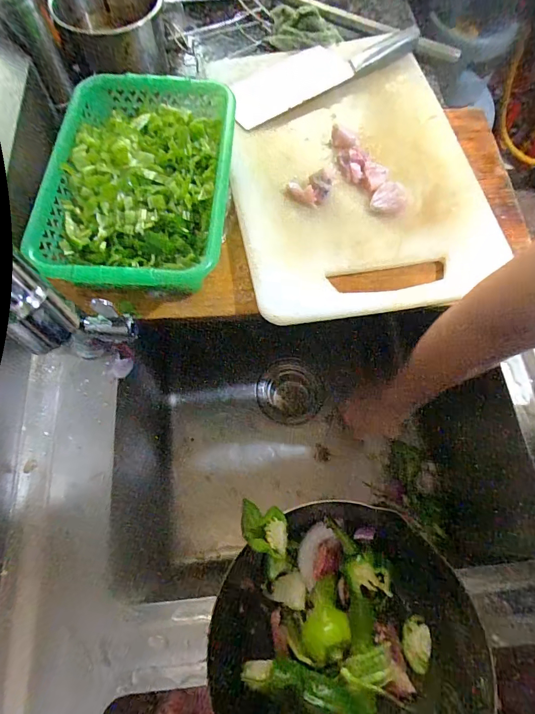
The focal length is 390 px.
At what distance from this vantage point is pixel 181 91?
45.2cm

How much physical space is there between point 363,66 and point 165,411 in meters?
0.576

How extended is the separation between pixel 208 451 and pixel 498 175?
0.554m

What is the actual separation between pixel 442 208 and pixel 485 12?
746mm

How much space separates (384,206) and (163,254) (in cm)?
25.7

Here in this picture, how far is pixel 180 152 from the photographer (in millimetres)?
420

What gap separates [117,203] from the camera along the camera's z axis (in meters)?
0.390

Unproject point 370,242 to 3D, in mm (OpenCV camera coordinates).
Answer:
(116, -130, 444)

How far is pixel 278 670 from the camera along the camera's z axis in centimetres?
29.4

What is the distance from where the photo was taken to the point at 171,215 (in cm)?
40.1

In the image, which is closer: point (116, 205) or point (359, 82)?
point (116, 205)

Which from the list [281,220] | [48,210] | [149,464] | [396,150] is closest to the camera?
[48,210]

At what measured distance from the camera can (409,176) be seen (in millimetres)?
473

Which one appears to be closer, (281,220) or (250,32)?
(281,220)

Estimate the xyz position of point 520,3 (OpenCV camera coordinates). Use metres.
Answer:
(0.517, -0.721, 0.801)

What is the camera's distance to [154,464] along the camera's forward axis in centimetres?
58.7

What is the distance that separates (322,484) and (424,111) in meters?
0.544

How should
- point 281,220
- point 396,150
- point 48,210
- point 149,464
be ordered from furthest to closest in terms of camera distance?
point 149,464
point 396,150
point 281,220
point 48,210

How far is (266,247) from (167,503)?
0.392 meters

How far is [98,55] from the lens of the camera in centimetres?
48.6

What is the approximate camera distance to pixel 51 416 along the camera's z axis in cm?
39.7

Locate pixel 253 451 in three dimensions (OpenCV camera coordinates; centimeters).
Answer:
(-2.3, 15.0, 62.6)

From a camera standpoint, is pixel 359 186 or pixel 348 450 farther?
pixel 348 450
